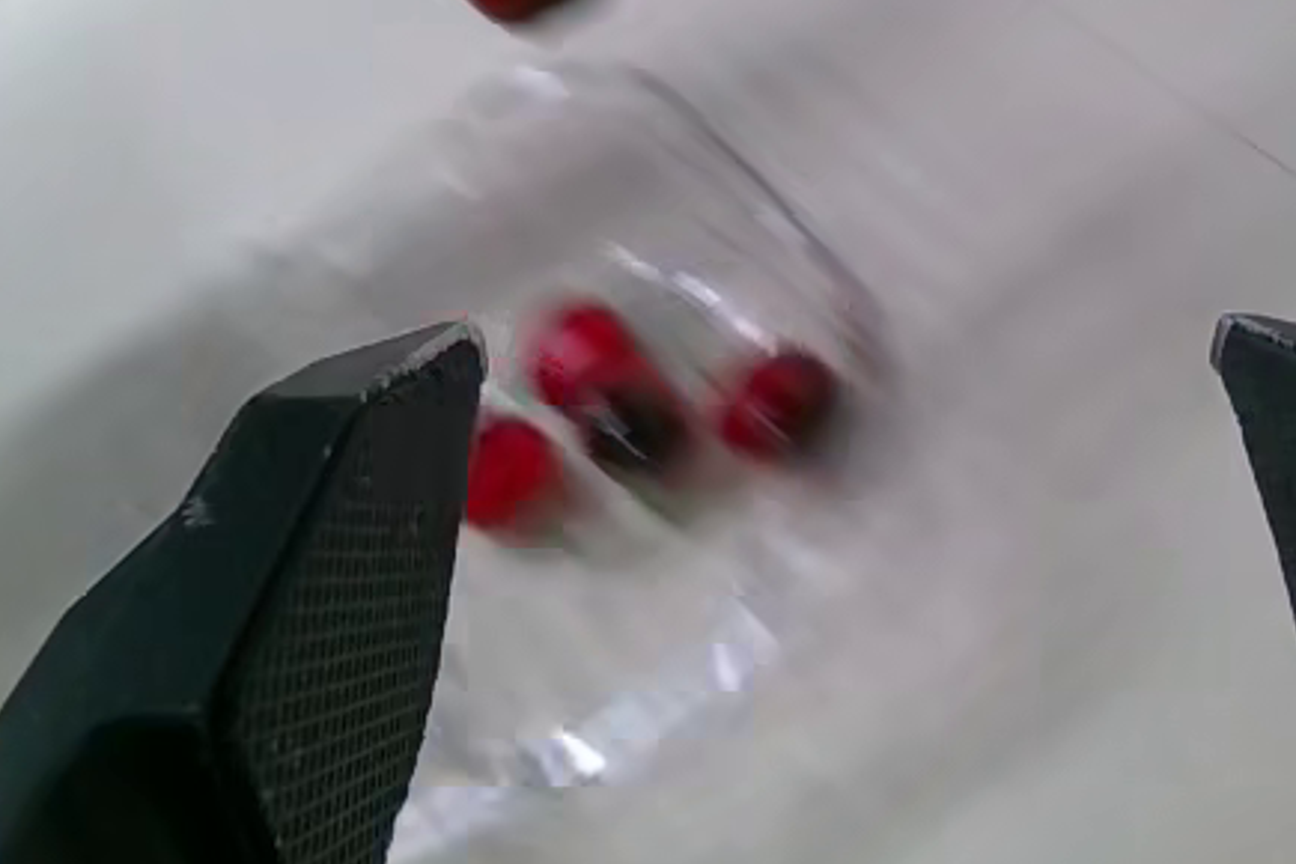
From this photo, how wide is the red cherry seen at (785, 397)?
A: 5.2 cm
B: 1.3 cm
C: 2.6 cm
C: 2.6 cm
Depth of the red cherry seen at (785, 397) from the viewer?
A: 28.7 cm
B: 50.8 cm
A: 28.7 cm
